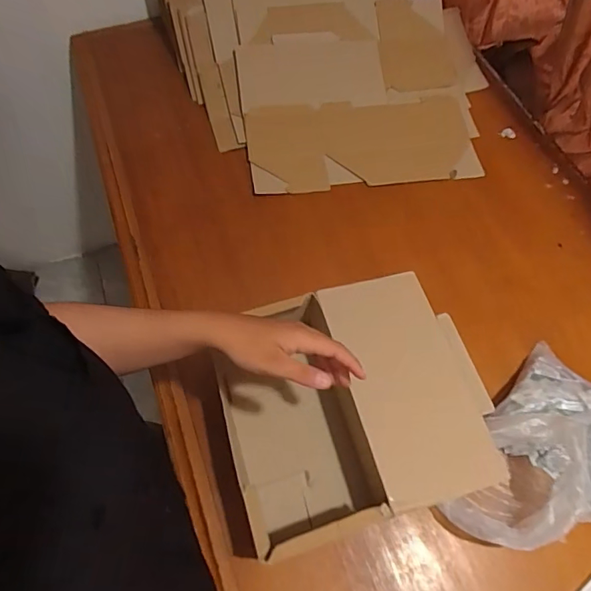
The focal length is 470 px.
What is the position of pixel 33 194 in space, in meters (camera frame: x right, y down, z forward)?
(-0.665, -0.255, 1.184)

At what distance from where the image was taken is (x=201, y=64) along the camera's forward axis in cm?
88.3

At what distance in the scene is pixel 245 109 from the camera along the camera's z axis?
85.6 centimetres

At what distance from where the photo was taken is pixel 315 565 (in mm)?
542

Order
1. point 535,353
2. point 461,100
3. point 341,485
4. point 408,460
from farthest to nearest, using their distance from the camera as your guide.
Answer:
point 461,100
point 535,353
point 341,485
point 408,460

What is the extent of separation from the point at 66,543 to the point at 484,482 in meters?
0.399

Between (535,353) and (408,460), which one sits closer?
(408,460)

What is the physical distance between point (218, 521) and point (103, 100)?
83.7 centimetres

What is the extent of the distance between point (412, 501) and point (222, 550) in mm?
230

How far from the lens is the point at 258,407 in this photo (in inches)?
24.28

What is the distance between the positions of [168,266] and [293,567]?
0.483 m

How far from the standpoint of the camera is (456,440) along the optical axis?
0.518 metres

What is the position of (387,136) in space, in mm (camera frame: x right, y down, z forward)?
(162, -280, 824)

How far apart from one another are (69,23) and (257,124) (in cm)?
53.5

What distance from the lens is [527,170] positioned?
82.5 cm

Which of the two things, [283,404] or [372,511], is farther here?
[283,404]

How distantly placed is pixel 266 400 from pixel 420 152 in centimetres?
51.1

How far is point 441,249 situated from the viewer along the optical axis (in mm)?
735

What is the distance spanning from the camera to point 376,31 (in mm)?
919

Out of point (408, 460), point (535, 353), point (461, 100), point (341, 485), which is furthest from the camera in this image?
point (461, 100)

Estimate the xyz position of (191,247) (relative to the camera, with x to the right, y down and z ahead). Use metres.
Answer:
(-0.177, -0.082, 0.795)

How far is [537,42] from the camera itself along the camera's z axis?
0.937 metres

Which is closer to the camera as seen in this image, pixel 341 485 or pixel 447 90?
pixel 341 485
